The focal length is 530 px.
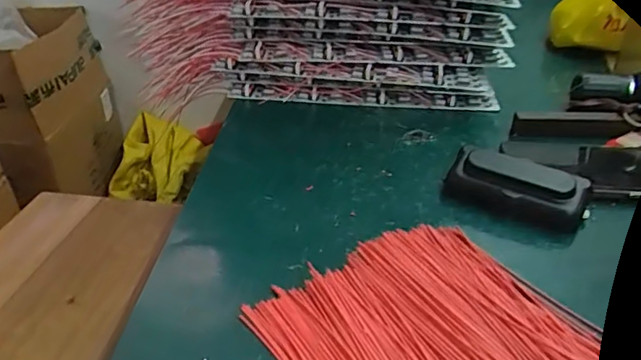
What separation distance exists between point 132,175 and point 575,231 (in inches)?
49.19

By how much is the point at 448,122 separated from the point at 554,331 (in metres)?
0.28

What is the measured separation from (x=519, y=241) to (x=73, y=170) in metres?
1.18

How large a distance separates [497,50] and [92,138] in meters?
1.12

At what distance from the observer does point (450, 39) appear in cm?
54.8

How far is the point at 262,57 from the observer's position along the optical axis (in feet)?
1.86

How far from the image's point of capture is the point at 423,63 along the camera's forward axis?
563 millimetres

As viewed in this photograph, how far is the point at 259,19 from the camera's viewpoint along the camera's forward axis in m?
0.55

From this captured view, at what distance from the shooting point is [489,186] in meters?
0.42

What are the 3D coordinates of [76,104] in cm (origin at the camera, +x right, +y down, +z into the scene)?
(-60.1, -18.6, 130.9)

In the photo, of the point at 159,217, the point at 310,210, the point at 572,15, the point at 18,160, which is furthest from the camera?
the point at 18,160

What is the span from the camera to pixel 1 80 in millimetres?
1130

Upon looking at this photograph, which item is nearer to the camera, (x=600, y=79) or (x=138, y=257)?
(x=600, y=79)

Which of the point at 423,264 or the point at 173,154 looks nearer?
the point at 423,264

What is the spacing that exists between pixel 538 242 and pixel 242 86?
1.138 ft

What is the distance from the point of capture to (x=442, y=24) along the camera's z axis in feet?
1.76

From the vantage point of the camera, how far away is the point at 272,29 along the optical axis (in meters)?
0.57

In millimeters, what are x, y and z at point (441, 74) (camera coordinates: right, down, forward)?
(125, -109, 549)

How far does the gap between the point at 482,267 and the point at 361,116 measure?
9.88 inches

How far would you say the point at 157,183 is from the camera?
1.46 meters

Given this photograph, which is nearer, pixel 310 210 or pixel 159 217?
pixel 310 210

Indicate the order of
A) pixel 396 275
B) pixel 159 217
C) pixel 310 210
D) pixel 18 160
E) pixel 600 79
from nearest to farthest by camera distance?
pixel 396 275 → pixel 310 210 → pixel 600 79 → pixel 159 217 → pixel 18 160

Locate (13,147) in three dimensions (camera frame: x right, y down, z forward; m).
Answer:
(-0.693, -0.074, 1.202)
